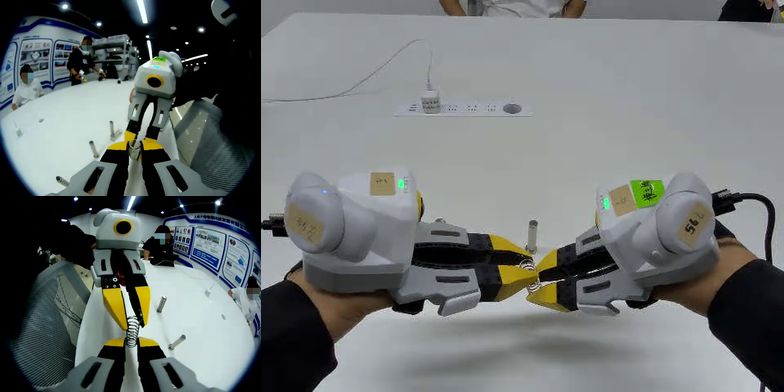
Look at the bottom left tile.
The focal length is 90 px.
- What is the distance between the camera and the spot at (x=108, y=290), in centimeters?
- It's 9 cm away.
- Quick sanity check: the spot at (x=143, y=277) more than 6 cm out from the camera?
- Yes.
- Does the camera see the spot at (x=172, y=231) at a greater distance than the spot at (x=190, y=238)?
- Yes.
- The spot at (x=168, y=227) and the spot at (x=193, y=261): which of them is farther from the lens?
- the spot at (x=168, y=227)
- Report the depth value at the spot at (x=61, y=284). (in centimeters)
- Somewhere near 19 cm.
